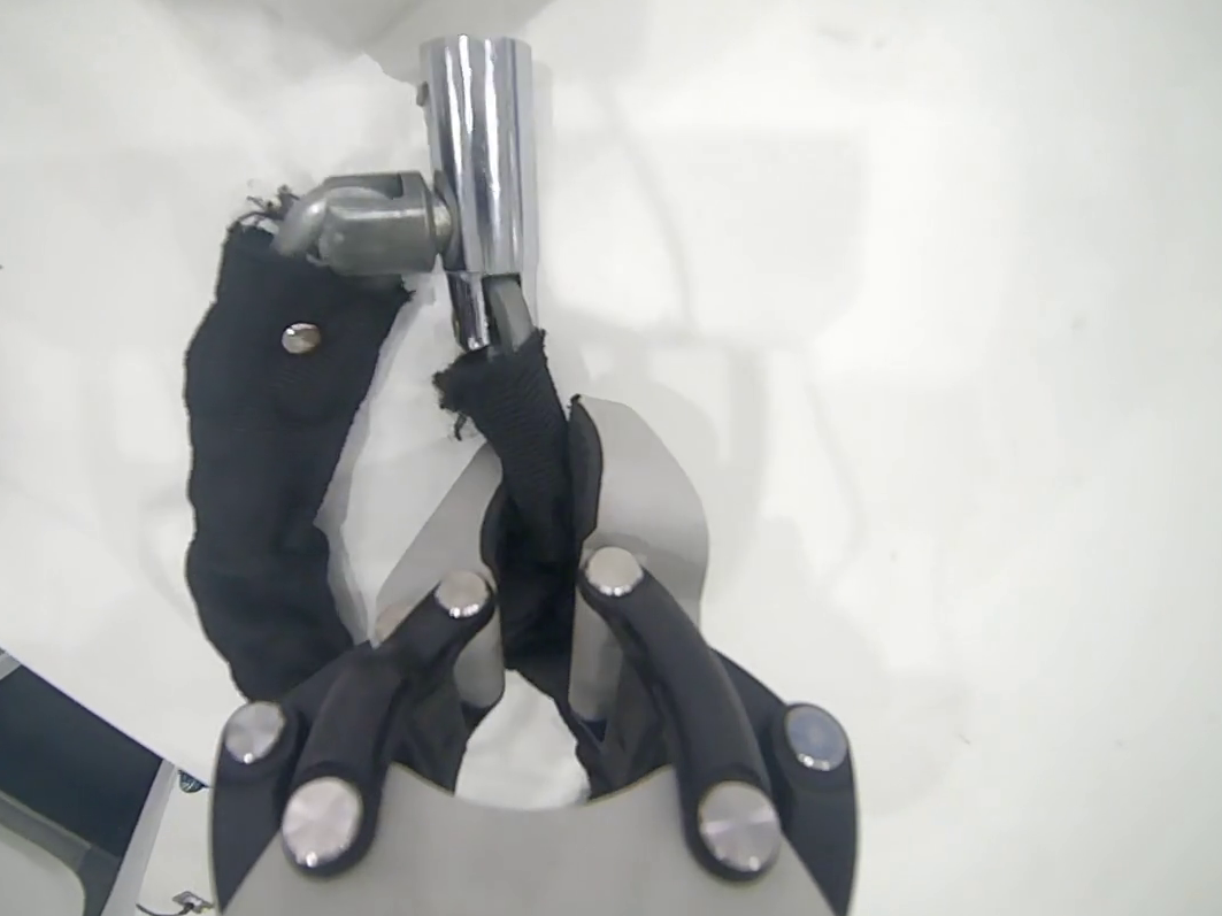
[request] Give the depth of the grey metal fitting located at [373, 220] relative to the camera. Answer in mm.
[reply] I'd say 88mm.
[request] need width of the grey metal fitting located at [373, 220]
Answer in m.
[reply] That'd be about 0.016m.
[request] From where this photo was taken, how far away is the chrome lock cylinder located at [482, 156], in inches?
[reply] Looks like 3.4in.
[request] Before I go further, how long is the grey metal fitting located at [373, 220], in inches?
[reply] Roughly 1.2in.
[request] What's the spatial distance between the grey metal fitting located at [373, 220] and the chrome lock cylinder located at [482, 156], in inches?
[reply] Approximately 0.8in.
